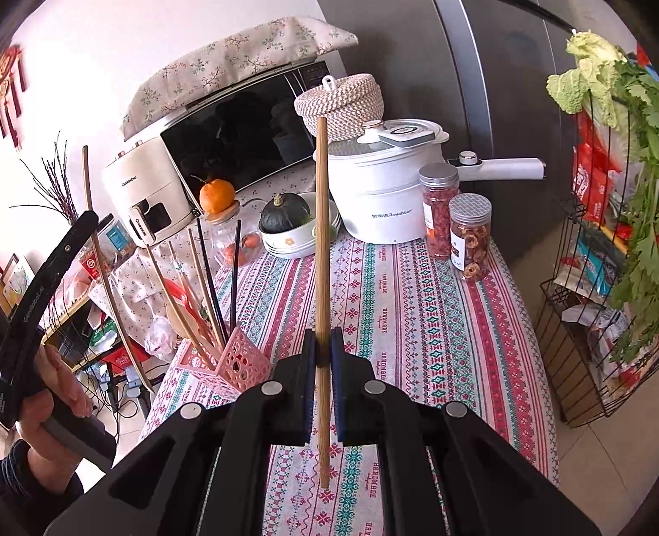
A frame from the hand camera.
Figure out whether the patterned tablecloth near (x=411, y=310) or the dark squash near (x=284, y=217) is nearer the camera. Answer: patterned tablecloth
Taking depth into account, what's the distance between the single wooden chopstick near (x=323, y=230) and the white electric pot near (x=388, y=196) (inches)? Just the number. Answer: 10.6
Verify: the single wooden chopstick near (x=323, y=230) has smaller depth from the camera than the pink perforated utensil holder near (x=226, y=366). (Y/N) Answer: Y
